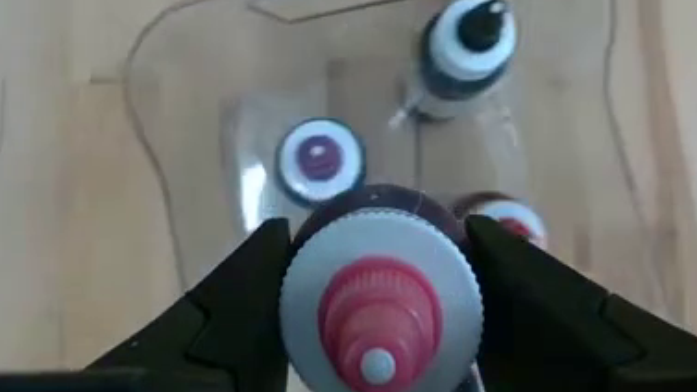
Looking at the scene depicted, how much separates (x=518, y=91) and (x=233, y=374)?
27.3 centimetres

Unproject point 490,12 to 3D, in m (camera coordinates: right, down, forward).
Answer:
(0.048, -0.063, 0.201)

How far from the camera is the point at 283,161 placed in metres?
0.20

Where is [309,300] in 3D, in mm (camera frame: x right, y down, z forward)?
(-5, 14, 84)

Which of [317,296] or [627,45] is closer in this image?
[317,296]

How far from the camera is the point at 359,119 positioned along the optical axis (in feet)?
1.00

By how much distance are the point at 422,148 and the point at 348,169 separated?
0.11 metres

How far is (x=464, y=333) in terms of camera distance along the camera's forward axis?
85 mm

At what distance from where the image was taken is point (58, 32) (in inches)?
11.94

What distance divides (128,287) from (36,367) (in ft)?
0.19

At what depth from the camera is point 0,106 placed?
0.30 meters

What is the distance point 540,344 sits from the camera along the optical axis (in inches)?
2.91

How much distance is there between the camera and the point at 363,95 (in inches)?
12.04

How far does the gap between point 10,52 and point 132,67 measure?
65 millimetres

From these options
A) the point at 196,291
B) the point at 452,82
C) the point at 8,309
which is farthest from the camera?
the point at 8,309

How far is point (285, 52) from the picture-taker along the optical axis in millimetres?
306

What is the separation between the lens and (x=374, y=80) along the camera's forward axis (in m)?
0.31

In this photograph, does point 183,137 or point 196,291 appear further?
point 183,137

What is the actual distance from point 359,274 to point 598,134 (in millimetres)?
261

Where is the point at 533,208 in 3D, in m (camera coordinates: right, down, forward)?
(0.092, 0.005, 0.306)

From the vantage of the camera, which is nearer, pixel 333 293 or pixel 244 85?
pixel 333 293

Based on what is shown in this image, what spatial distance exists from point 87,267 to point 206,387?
27.3 centimetres

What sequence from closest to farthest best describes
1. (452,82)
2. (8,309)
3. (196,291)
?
(196,291)
(452,82)
(8,309)
